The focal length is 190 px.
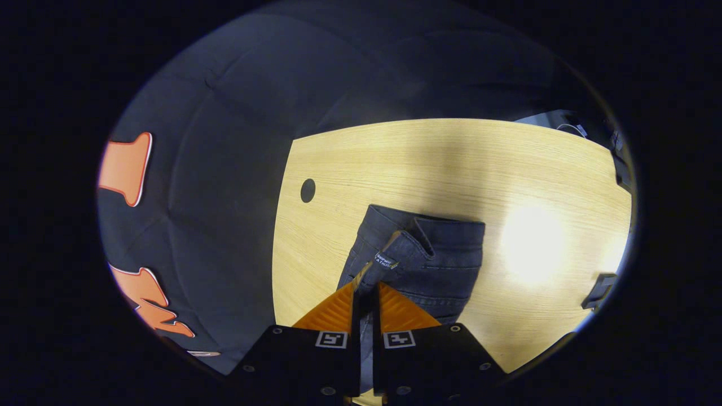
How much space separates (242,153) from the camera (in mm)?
356

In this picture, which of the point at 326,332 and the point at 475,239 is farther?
the point at 475,239

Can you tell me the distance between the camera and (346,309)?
9.7cm

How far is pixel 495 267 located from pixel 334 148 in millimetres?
358

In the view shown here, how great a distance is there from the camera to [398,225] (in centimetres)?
23.4

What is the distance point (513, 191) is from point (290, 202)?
45.5cm

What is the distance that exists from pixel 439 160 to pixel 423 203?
0.069 metres

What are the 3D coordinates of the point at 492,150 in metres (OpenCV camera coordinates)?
(0.160, -0.079, 0.170)

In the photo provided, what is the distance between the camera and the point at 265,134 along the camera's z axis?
15.41 inches

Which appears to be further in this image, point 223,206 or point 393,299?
point 223,206

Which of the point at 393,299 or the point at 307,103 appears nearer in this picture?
the point at 393,299

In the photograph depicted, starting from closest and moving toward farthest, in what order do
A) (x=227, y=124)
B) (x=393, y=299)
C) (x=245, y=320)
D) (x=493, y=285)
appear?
(x=393, y=299)
(x=493, y=285)
(x=227, y=124)
(x=245, y=320)

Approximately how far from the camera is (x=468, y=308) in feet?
0.537

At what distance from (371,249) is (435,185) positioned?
0.132 metres

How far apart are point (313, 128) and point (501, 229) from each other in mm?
526

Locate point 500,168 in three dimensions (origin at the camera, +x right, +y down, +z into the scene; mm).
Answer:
(163, -53, 163)

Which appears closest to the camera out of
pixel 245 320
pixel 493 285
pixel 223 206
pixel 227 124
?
pixel 493 285

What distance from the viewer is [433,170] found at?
22.0 centimetres

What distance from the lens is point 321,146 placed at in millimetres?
381

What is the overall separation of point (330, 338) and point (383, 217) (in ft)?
0.657

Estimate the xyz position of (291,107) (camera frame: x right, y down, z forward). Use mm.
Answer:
(-189, -304, 389)

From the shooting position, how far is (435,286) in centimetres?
17.6

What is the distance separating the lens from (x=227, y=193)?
13.89 inches
